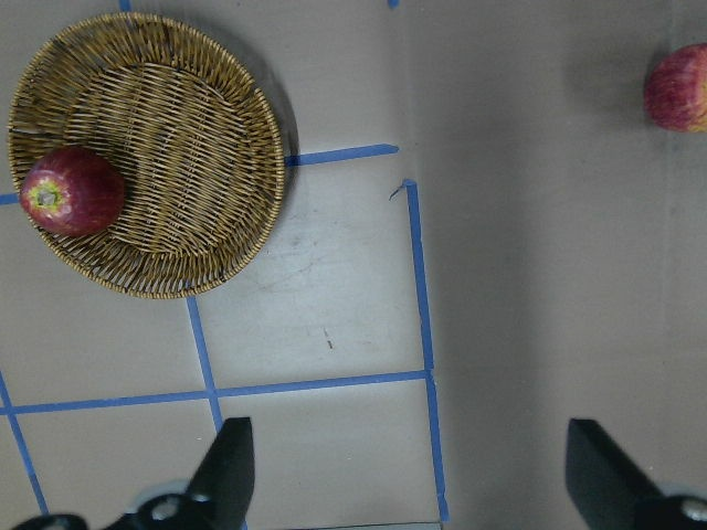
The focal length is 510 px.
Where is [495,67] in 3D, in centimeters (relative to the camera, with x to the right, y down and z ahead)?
(12.3, -17.6, 45.9)

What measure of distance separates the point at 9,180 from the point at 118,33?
193mm

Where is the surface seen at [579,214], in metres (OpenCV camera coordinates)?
(0.211, -0.047, 0.488)

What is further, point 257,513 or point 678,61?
point 257,513

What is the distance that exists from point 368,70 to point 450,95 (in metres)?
0.078

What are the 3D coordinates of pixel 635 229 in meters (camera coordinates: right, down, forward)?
(0.265, -0.033, 0.489)

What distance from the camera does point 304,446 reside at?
0.566 metres

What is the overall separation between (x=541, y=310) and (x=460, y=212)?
131mm

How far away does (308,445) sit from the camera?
22.24 inches

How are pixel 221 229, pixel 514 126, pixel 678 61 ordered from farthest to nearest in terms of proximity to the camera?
pixel 221 229 > pixel 514 126 > pixel 678 61

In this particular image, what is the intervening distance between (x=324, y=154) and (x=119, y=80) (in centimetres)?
19.9

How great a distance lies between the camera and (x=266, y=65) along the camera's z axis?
1.531ft

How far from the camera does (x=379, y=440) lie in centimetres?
55.9

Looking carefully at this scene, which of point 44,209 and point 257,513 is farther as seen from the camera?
point 257,513

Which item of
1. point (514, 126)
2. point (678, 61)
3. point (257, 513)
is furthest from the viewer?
point (257, 513)

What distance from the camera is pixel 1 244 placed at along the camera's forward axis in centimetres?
52.1

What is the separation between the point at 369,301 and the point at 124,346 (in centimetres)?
26.6

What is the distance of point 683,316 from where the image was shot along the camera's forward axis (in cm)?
50.9

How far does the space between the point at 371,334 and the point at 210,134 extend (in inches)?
9.92

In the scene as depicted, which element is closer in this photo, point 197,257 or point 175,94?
point 175,94

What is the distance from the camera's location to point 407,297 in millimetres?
517

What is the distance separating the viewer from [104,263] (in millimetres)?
496

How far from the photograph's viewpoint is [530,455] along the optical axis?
556mm
